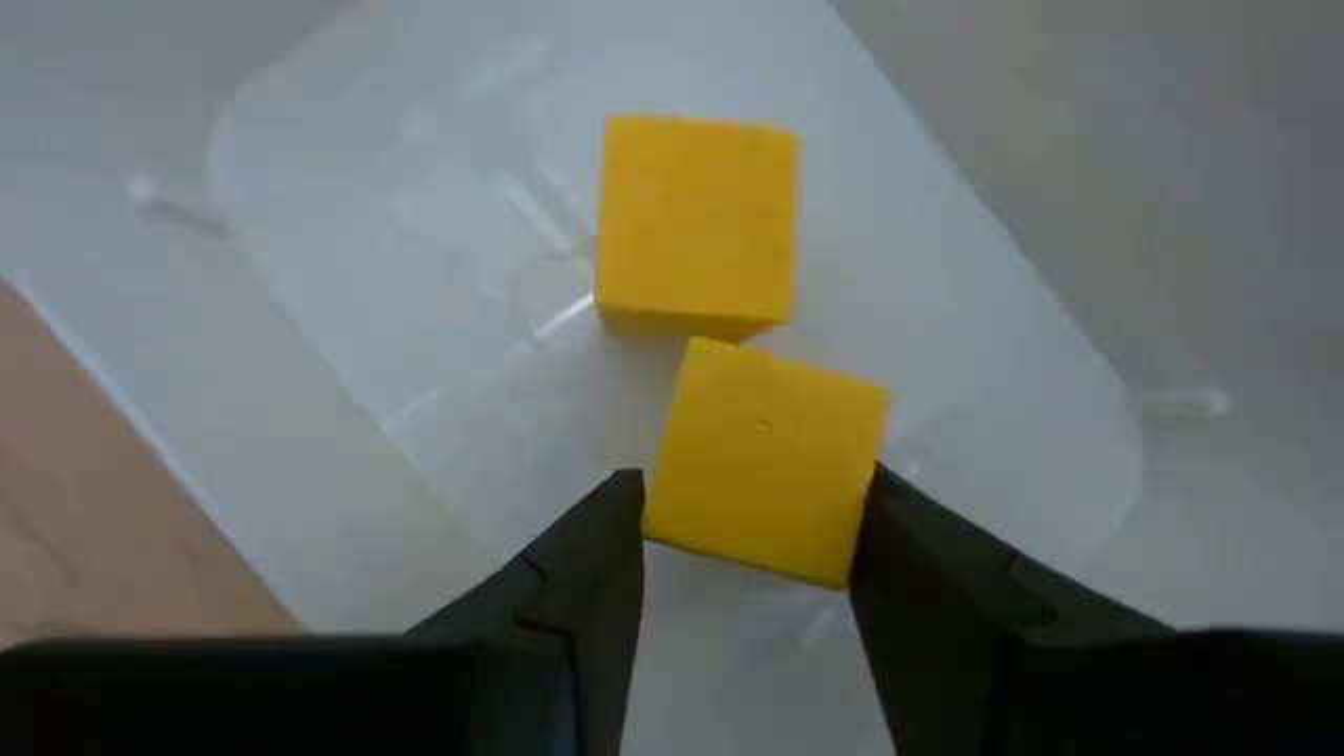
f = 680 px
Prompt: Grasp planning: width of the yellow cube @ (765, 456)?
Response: About 2.9 cm.

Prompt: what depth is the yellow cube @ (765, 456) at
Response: About 9.4 cm.

